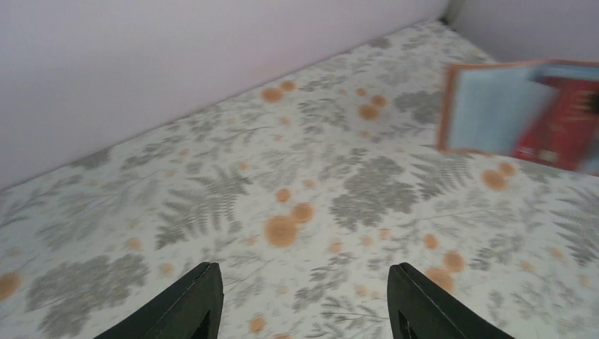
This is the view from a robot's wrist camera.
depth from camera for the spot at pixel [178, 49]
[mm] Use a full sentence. The spot at pixel [178, 49] has a depth from the camera of 431 mm.
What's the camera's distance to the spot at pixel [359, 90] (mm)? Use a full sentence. In camera coordinates, the spot at pixel [359, 90] has a depth of 596 mm.
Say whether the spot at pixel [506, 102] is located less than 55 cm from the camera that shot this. yes
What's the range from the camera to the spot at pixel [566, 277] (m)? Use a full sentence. From the lens, the spot at pixel [566, 277] is about 0.421 m away.
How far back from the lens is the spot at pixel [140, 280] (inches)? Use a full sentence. The distance between the lens and the spot at pixel [140, 280] is 14.7 in.
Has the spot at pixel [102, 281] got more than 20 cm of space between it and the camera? yes
